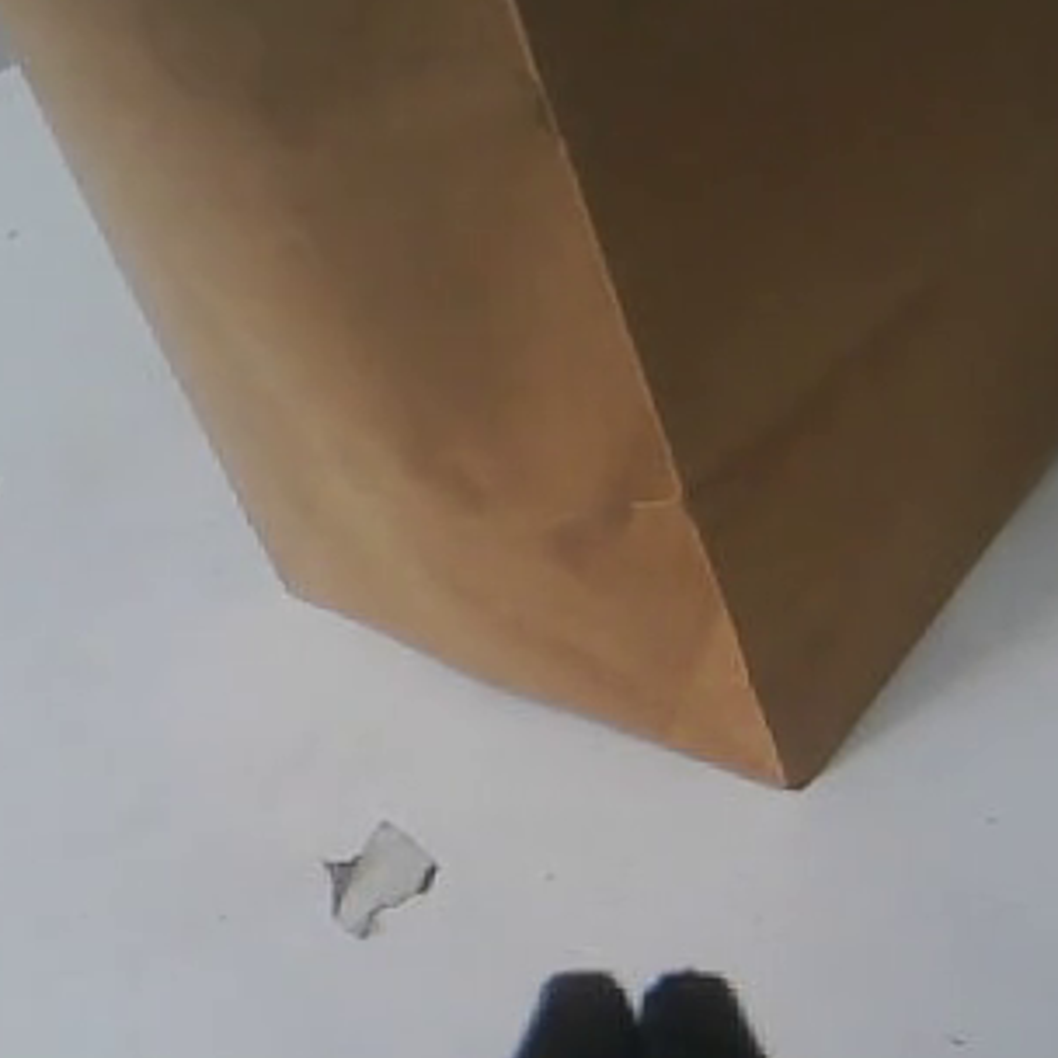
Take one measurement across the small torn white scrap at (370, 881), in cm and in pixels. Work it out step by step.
Physical span ≈ 2.0 cm
Edges: (333, 911), (418, 845)
Span in the image = √((418 - 333)² + (911 - 845)²) = 108 px
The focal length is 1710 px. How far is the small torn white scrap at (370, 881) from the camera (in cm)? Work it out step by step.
Distance from the camera = focal length · physical span / span in the image = 1710 · 2.0 / 108 = 31.7 cm
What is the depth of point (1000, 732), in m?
0.30
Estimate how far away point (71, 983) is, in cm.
31.7
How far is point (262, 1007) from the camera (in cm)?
30.1
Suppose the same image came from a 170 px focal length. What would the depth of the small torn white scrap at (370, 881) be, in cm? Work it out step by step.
Distance from the camera = focal length · physical span / span in the image = 170 · 2.0 / 108 = 3.1 cm
